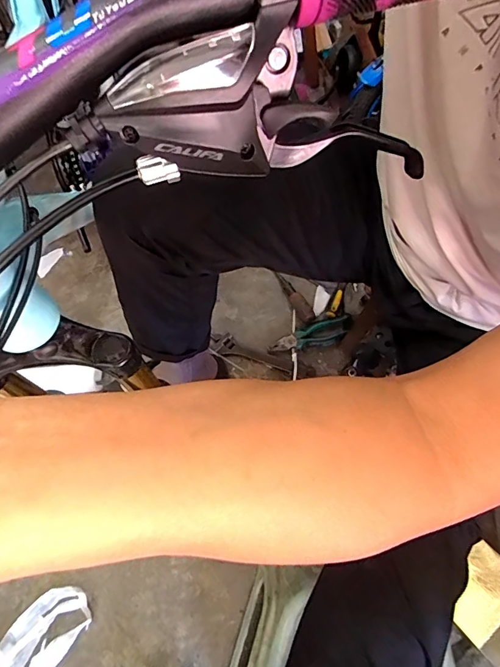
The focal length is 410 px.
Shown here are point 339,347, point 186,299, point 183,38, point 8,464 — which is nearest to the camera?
point 8,464

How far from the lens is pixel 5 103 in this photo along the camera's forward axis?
14.7cm

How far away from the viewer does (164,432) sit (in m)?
0.15

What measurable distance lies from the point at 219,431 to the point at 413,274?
1.179ft

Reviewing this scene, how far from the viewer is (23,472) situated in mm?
126

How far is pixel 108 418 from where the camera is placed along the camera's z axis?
15.3cm

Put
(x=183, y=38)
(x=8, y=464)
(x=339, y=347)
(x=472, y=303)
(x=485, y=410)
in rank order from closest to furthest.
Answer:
(x=8, y=464)
(x=183, y=38)
(x=485, y=410)
(x=472, y=303)
(x=339, y=347)

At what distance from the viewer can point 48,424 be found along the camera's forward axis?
141 mm

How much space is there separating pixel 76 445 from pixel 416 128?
309mm

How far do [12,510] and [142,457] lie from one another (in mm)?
41

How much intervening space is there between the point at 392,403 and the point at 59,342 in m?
0.28

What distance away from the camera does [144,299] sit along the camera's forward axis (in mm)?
544

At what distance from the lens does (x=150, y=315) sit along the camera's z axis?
1.877 feet

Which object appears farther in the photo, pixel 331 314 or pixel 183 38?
pixel 331 314

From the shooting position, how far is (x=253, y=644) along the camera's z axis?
0.54 m

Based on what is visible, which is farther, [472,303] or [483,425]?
[472,303]

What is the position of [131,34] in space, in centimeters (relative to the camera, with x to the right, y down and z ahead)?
(-4.2, -10.5, 14.2)

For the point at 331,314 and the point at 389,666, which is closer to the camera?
the point at 389,666

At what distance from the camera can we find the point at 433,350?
0.48 metres

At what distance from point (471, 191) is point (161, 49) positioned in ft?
0.71

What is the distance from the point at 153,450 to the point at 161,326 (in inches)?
17.75

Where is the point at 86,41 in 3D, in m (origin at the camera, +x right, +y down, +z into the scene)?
(-0.057, -0.102, 0.142)

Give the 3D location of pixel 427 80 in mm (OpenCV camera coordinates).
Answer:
(115, -164, 264)
